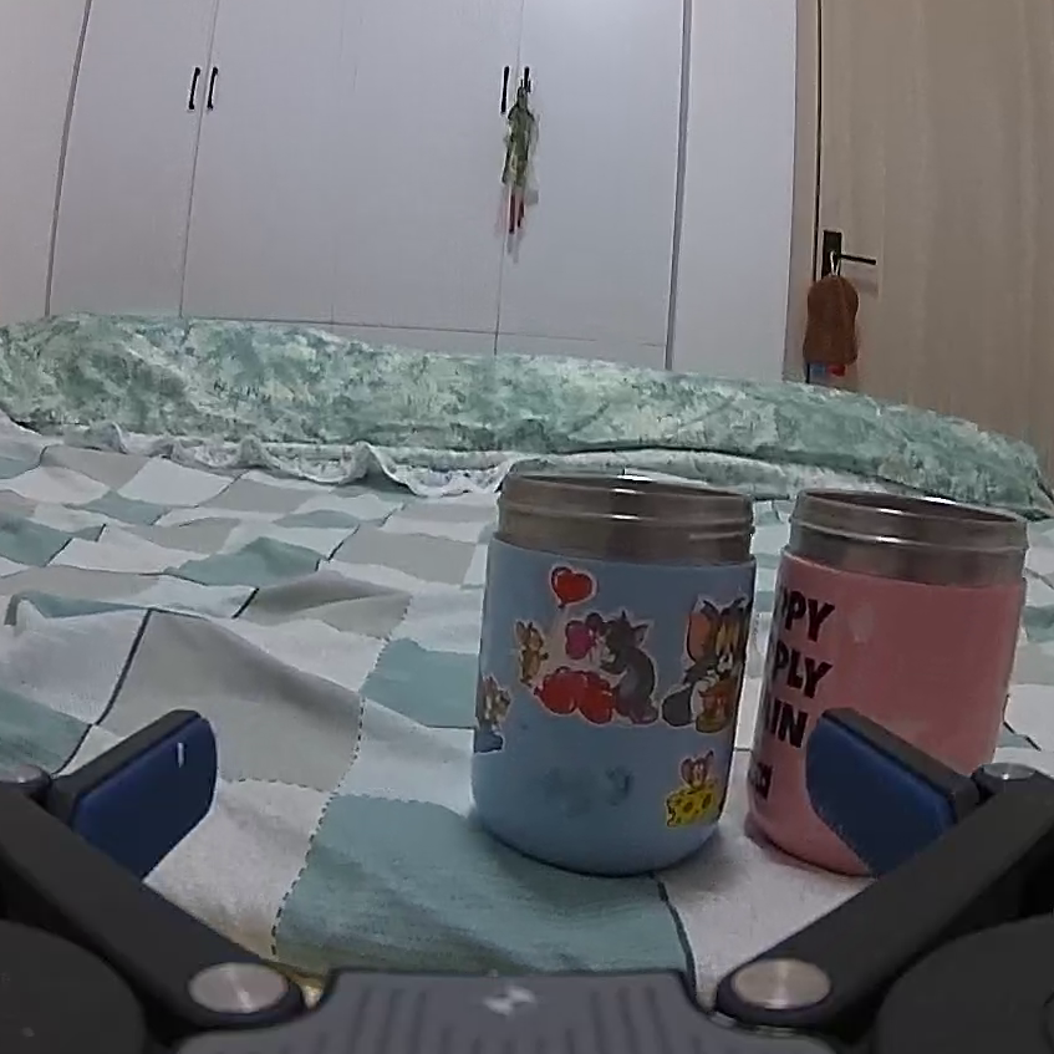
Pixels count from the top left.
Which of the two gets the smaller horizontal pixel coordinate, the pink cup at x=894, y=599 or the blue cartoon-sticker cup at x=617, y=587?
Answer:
the blue cartoon-sticker cup
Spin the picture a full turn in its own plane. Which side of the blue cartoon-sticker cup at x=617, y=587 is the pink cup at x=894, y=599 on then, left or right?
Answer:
right
